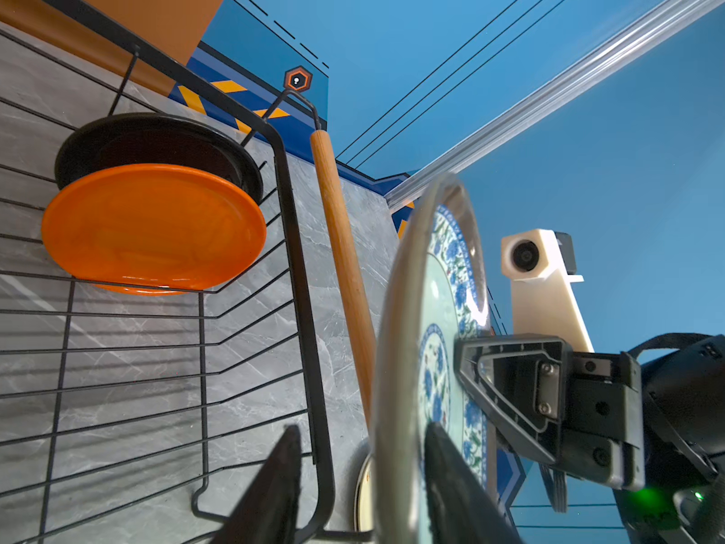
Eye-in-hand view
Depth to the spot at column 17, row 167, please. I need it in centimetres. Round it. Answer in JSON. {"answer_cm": 26}
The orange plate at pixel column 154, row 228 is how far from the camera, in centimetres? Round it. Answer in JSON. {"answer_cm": 24}
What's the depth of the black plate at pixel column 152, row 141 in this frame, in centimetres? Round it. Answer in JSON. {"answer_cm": 22}
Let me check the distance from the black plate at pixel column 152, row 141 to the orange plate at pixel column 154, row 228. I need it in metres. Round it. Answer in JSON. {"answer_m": 0.06}
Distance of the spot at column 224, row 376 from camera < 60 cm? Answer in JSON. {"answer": true}
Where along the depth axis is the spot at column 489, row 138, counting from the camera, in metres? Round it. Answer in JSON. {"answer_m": 0.73}
